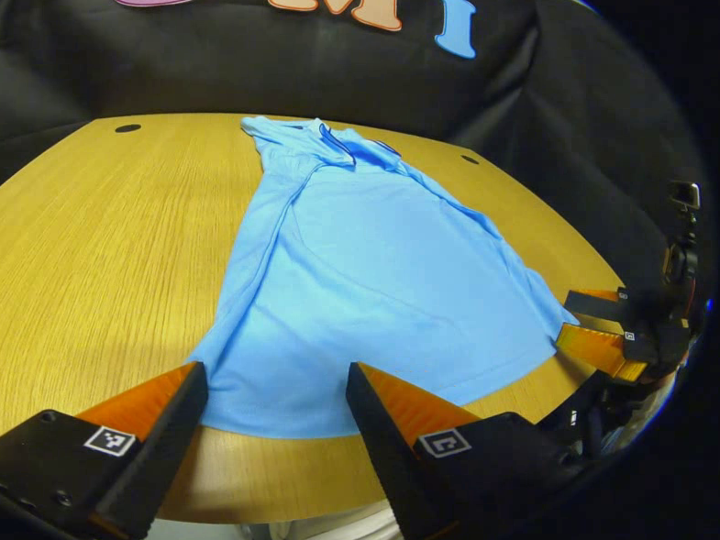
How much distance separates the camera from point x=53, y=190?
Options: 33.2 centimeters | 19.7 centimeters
19.7 centimeters
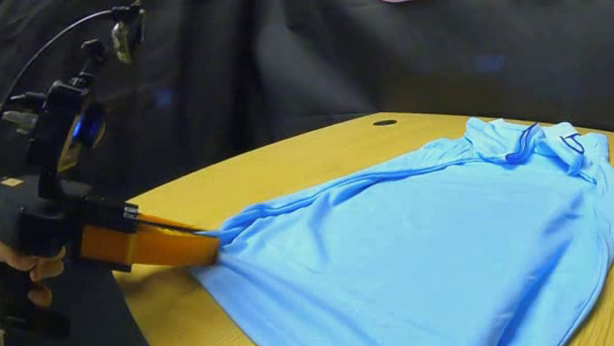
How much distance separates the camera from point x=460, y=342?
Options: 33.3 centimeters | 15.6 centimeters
15.6 centimeters
